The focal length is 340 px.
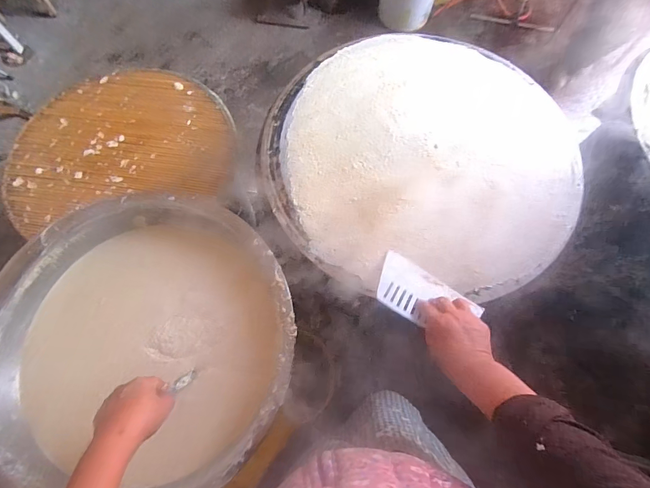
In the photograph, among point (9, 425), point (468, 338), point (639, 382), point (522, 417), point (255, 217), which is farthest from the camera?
point (639, 382)

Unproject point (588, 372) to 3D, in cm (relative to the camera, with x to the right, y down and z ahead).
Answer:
(101.3, 49.2, 128.6)

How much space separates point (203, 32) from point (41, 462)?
199.2 cm

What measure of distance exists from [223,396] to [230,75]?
1.611 m

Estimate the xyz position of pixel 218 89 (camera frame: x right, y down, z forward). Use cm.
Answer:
(-52.7, -76.2, 166.1)

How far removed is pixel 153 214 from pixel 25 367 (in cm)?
36.7

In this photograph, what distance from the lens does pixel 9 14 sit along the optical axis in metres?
1.711

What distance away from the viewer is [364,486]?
0.291 meters

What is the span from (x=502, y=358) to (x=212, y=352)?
1.107 m

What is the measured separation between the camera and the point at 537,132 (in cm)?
70.0

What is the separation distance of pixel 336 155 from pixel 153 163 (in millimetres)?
530

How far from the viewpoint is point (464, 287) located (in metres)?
0.587

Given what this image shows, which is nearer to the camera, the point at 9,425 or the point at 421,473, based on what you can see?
the point at 421,473

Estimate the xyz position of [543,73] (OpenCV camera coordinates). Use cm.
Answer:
(121.9, -95.3, 187.1)

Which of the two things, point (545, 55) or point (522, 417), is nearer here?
point (522, 417)

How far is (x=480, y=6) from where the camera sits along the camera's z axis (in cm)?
182.0

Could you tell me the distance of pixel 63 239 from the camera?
66.4 cm

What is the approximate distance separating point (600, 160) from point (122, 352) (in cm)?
116.6

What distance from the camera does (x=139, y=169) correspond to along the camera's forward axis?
0.887 meters

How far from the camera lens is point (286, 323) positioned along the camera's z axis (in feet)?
1.942

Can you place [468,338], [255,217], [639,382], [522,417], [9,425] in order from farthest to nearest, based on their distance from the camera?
[639,382], [255,217], [9,425], [468,338], [522,417]

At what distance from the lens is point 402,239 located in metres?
0.619

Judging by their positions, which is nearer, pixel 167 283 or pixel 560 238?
pixel 560 238
